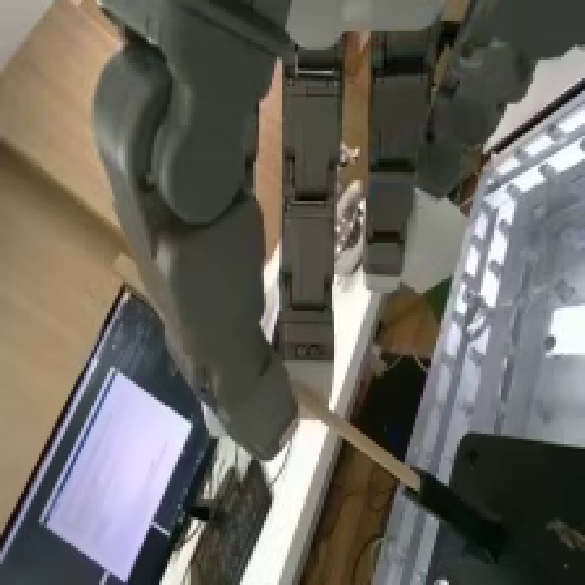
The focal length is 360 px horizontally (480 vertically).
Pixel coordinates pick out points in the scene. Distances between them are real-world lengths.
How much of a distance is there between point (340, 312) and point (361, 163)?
102.36 inches

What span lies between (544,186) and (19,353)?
108.26 inches

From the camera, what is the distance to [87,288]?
2.39m

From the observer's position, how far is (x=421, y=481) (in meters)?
0.15

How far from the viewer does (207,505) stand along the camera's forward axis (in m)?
0.86

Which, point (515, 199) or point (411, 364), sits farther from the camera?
point (411, 364)

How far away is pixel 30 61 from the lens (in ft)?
7.48

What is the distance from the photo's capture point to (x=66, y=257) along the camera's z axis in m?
2.37

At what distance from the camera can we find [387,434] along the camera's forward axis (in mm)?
846

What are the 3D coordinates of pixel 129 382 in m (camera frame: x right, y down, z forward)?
(-0.378, 0.156, 0.806)

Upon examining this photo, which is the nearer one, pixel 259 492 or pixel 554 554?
pixel 554 554

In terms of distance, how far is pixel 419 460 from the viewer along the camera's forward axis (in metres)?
0.23

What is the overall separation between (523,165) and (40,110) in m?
2.81

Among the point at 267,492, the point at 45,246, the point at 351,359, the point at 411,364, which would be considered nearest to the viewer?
the point at 351,359

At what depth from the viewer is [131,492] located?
2.546ft

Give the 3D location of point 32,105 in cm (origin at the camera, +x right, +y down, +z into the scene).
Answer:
(-167.3, -88.6, 225.2)

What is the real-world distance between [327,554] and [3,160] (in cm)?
263.7

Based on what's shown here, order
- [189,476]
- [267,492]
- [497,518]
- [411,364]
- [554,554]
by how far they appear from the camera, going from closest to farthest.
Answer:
[554,554], [497,518], [267,492], [189,476], [411,364]

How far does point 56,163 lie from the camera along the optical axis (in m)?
2.26

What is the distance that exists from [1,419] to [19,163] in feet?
4.04

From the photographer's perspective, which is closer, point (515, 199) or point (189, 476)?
point (515, 199)

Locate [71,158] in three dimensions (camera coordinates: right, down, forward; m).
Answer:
(-1.449, -0.648, 2.292)

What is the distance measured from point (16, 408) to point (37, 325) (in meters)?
0.39
